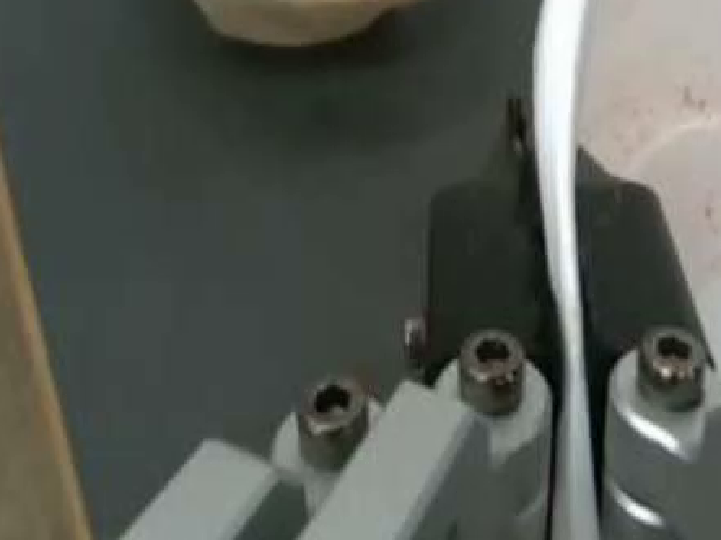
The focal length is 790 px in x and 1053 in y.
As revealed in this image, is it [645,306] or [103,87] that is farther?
[103,87]

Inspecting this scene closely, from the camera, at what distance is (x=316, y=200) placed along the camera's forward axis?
1.351 ft

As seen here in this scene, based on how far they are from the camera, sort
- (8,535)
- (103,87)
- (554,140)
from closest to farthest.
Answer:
(554,140)
(103,87)
(8,535)

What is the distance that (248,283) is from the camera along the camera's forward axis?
1.267 ft

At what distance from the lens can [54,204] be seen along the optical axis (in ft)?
1.244

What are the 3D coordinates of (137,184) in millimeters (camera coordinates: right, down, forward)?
(-105, -32, 392)

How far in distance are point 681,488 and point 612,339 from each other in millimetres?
16

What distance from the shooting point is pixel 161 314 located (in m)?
0.371

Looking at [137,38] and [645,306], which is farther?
[137,38]

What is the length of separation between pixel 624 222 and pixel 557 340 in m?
0.020

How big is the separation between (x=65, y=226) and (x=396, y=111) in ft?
0.578

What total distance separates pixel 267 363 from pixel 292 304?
26mm

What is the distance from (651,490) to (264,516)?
42 mm

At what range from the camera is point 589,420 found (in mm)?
96

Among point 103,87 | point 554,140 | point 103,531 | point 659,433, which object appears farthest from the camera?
point 103,87

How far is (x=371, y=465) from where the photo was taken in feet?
0.254

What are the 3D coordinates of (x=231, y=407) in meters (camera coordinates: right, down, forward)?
(-0.055, 0.044, 0.362)

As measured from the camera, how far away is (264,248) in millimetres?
396

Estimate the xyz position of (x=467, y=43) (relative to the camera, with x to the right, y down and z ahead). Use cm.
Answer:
(6.7, -10.6, 48.1)

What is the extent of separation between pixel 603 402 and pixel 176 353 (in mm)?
292

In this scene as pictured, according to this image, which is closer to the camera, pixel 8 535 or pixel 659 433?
pixel 659 433

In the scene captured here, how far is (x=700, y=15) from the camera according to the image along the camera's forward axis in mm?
170

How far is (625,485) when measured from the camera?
0.090 meters
